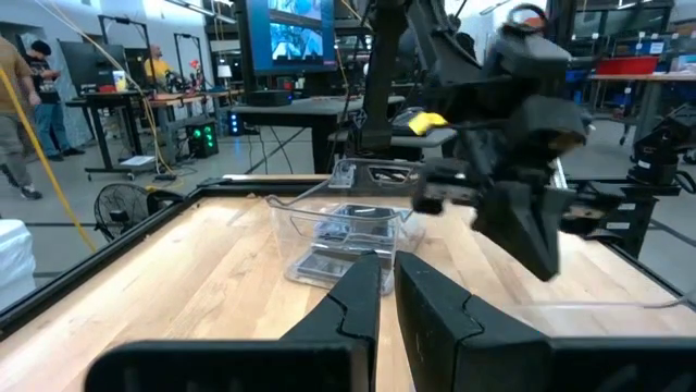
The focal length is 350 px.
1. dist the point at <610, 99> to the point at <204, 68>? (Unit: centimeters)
roughly 523.5 centimeters
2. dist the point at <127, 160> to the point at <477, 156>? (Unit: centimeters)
roughly 433.5 centimeters
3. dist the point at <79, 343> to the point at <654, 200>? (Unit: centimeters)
roughly 101.9 centimeters
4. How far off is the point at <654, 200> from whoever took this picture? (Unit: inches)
roughly 29.4 inches
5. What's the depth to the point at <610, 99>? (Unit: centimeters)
roughly 429.1 centimeters
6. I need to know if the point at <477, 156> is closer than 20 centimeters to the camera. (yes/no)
no
